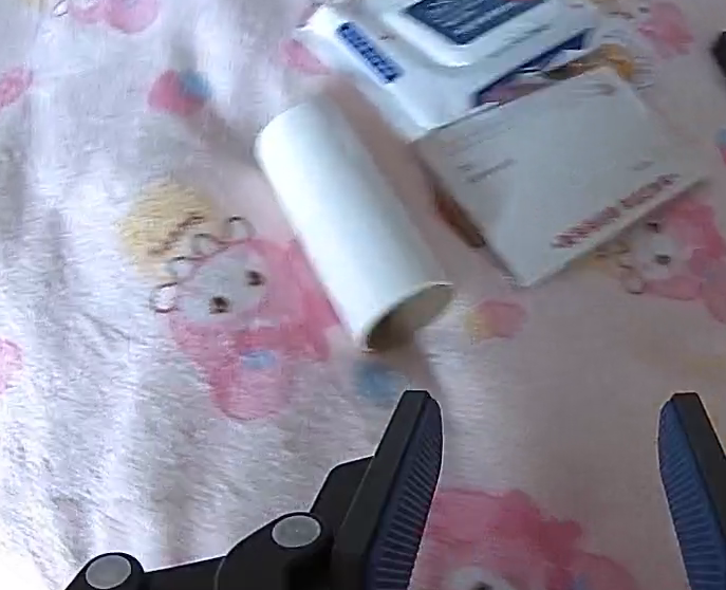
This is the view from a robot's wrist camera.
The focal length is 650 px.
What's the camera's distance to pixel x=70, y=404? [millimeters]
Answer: 213 millimeters.
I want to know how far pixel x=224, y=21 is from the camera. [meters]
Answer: 0.311 meters.
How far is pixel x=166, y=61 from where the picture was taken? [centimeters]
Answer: 29.5 centimeters.
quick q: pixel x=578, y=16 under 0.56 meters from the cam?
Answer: Yes.
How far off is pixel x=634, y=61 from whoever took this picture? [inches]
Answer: 13.9 inches.
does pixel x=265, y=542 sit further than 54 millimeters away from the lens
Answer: Yes.
